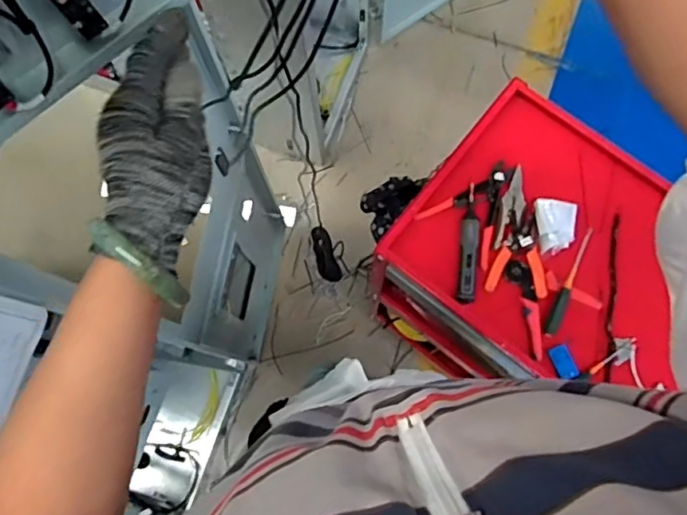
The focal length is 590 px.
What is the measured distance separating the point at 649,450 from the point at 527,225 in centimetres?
82.6

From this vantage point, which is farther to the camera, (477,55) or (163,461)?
(477,55)

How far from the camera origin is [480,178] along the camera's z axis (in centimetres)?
105.2

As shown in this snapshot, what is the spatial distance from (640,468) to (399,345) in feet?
5.30

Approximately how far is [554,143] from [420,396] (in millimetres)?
877

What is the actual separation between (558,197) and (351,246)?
974mm

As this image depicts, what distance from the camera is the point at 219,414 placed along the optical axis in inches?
69.93

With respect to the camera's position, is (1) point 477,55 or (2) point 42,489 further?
(1) point 477,55

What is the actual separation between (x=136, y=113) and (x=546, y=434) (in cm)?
27.0

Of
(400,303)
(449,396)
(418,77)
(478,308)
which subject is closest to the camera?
(449,396)

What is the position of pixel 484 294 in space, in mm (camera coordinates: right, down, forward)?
(242, 64, 1012)

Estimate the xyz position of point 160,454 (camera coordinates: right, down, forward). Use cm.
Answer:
(-54.5, 58.6, 176.2)

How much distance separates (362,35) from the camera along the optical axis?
1.95 meters

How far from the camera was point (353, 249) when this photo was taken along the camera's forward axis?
6.392 feet

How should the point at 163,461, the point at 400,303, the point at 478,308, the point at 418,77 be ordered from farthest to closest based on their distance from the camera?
the point at 418,77
the point at 163,461
the point at 400,303
the point at 478,308

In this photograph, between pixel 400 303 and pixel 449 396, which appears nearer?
pixel 449 396

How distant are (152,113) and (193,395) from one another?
1536 millimetres

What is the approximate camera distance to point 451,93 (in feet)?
6.46

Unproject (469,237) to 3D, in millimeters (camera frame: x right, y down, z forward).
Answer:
(217, -34, 1019)

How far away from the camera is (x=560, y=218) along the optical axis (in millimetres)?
1013

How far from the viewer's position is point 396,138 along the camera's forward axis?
200.2 cm

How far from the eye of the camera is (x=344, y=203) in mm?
1980

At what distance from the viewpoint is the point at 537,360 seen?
0.98 metres
